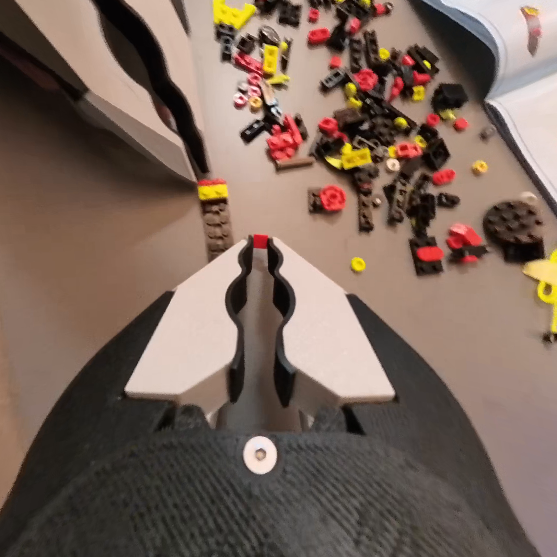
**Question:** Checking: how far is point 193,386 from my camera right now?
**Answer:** About 0.07 m

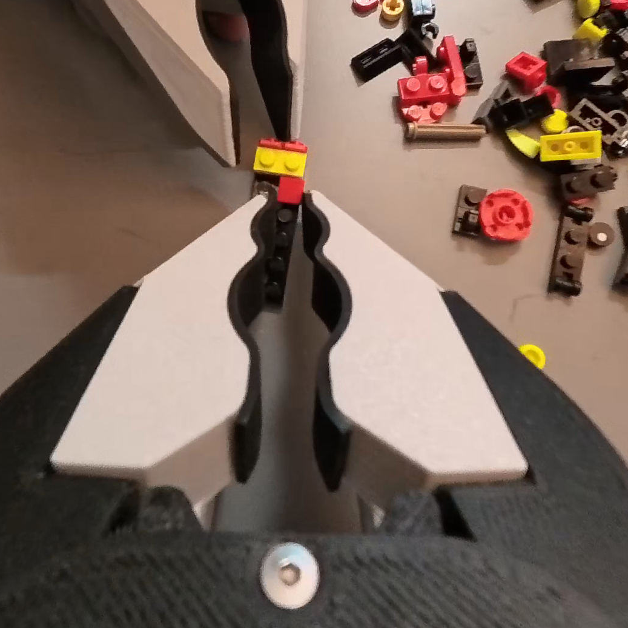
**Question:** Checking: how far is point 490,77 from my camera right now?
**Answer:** About 0.16 m

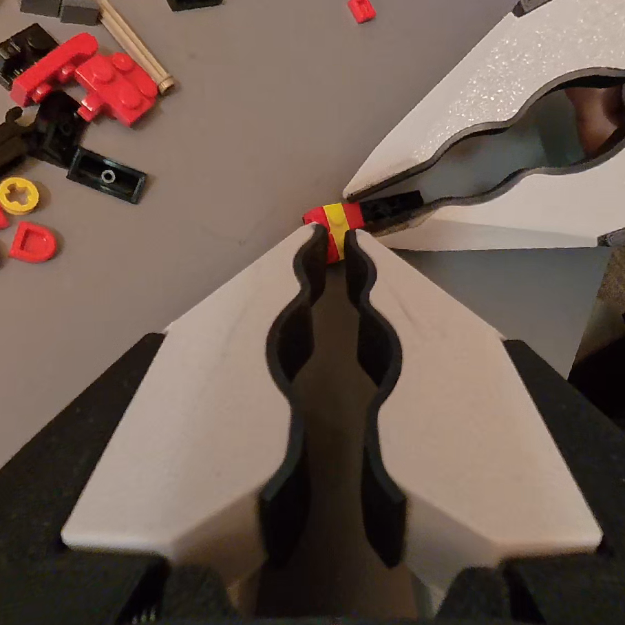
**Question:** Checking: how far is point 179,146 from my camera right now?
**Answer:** About 0.14 m

